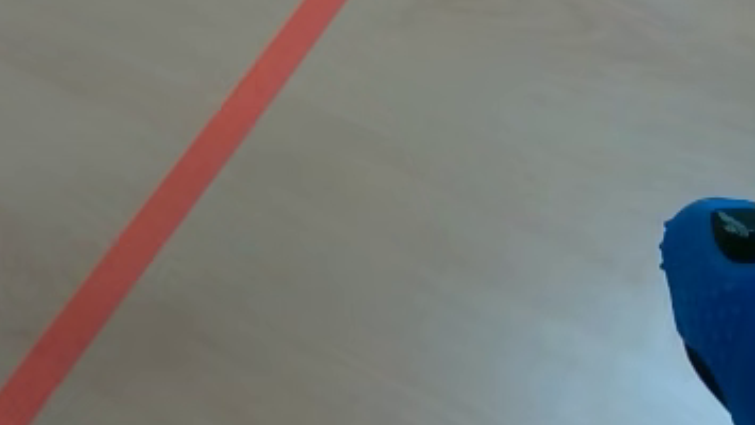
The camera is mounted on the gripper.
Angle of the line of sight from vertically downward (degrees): 29
